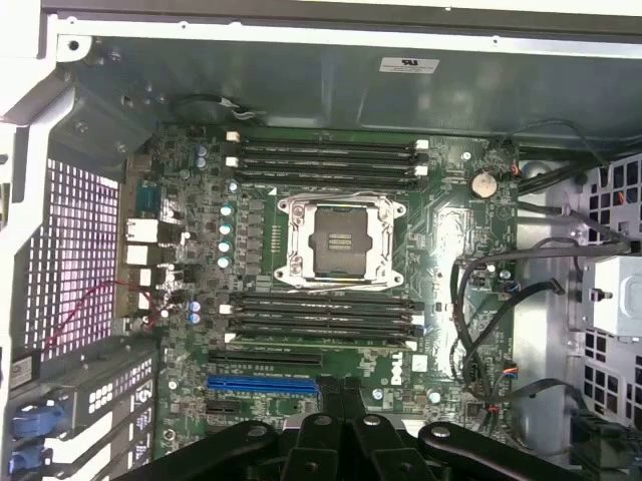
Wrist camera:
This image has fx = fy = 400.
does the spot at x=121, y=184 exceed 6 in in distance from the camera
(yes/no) Yes
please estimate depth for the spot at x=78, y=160 23 cm
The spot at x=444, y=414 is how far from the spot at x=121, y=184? 31 cm
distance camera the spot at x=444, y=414 32 cm
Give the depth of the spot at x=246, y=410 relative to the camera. 32 cm
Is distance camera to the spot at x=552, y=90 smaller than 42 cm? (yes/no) Yes
